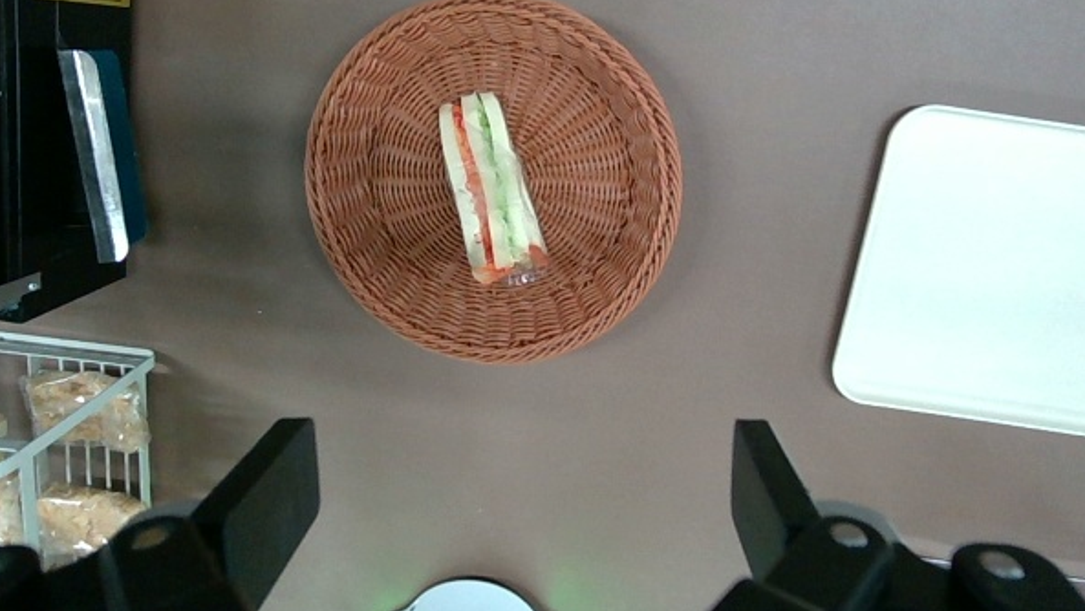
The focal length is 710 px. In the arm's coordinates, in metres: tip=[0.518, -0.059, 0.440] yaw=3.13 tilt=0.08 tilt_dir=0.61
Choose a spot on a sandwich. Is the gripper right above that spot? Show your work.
Sandwich: at (491, 189)
Going straight down, the gripper lands at: (598, 158)
Gap right in the image ≈ -0.074 m
Gap up in the image ≈ -0.011 m
Image right, in the arm's axes = (cos(yaw), sin(yaw)) = (cos(3.13), sin(3.13)) = (-1.000, 0.012)
Image up, in the arm's axes = (-sin(yaw), cos(yaw)) = (-0.012, -1.000)
Move = gap right × image right + gap up × image up = -0.074 × (-1.000, 0.012) + (-0.011) × (-0.012, -1.000) = (0.074, 0.010) m
Target = tip + move = (0.518, -0.059) + (0.074, 0.010) = (0.592, -0.049) m
Length of the move = √(0.074² + 0.010²) = 0.075 m
Lined up (within 0.02 m)? 0.075 ≥ 0.02, so no
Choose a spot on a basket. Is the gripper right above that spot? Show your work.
Basket: at (359, 103)
Going straight down, the gripper lands at: (598, 158)
Gap right in the image ≈ -0.188 m
Gap up in the image ≈ 0.047 m
Image right, in the arm's axes = (cos(yaw), sin(yaw)) = (cos(3.13), sin(3.13)) = (-1.000, 0.012)
Image up, in the arm's axes = (-sin(yaw), cos(yaw)) = (-0.012, -1.000)
Move = gap right × image right + gap up × image up = -0.188 × (-1.000, 0.012) + 0.047 × (-0.012, -1.000) = (0.187, -0.049) m
Target = tip + move = (0.518, -0.059) + (0.187, -0.049) = (0.705, -0.108) m
Length of the move = √(0.187² + (-0.049)²) = 0.193 m
Lined up (within 0.02 m)? 0.193 ≥ 0.02, so no
